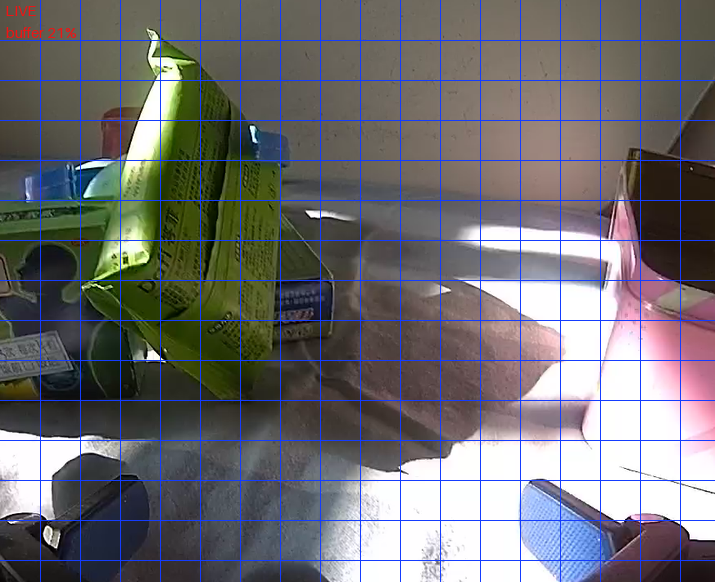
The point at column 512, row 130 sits 48.7 cm from the camera.
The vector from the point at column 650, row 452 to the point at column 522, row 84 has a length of 35.4 cm.
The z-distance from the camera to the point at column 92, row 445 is 19.7 cm.
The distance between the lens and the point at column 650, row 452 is 19.8 cm.
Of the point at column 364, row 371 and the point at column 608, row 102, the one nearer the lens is the point at column 364, row 371.
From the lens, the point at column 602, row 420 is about 20.6 cm away.
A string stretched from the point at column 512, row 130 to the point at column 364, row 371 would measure 31.9 cm.
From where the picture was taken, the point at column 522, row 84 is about 46.8 cm away.
